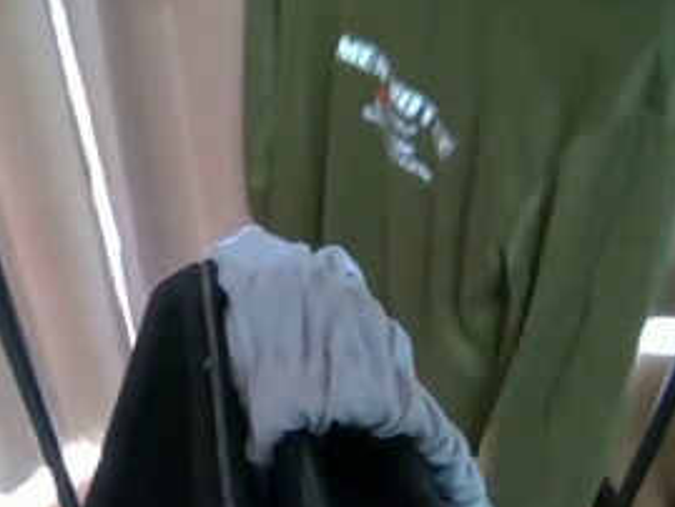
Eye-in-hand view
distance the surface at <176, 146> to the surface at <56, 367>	35.1 cm.
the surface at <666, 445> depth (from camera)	129.8 cm.
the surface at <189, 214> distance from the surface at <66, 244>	14.0 cm.
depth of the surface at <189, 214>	90.1 cm.
